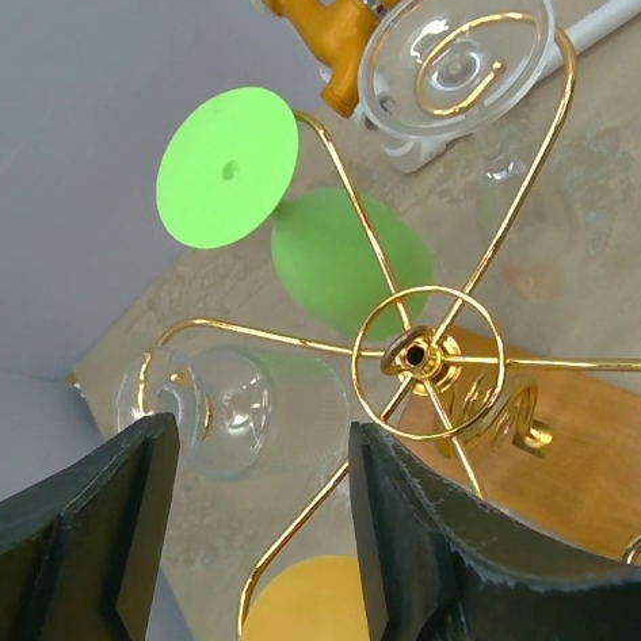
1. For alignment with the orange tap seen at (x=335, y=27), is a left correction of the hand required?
nope
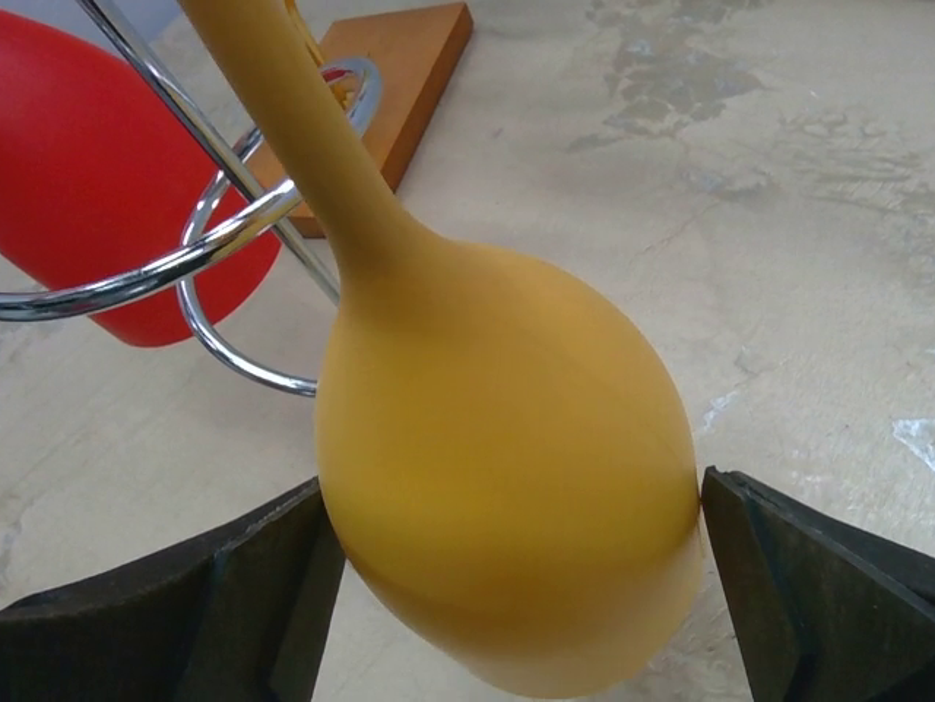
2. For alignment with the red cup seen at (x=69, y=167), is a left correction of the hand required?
yep
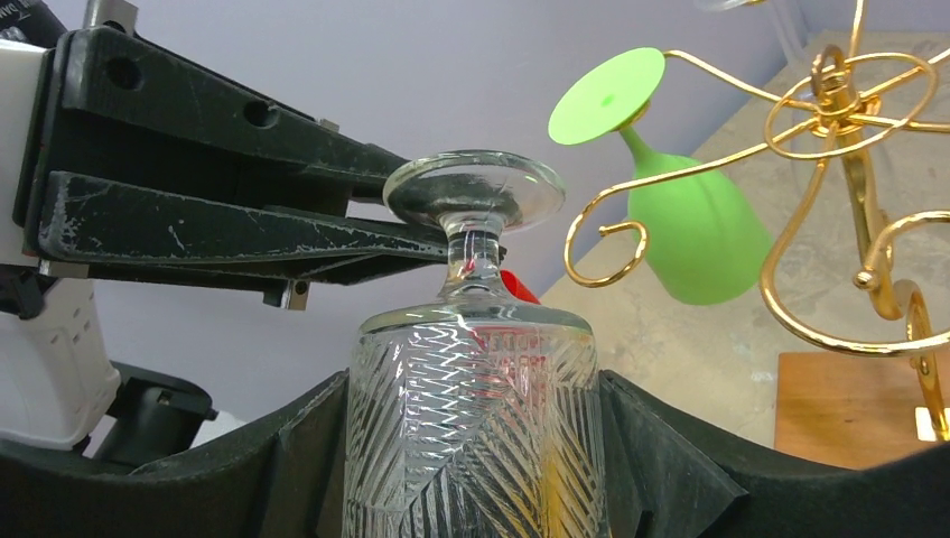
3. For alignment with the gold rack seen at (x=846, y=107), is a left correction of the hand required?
nope
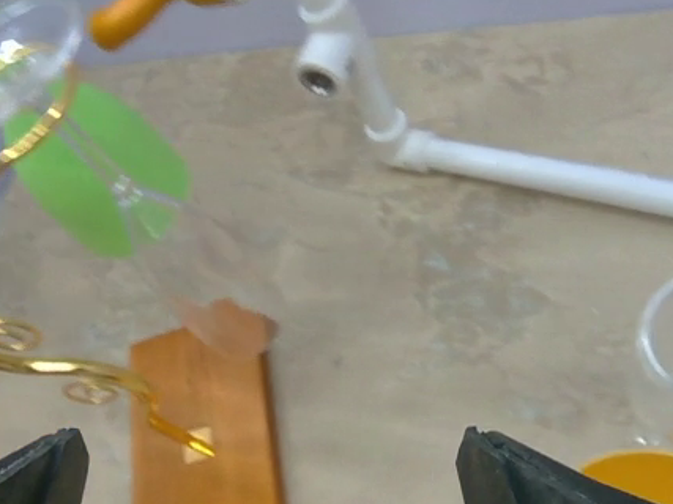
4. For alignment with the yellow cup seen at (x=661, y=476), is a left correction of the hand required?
nope
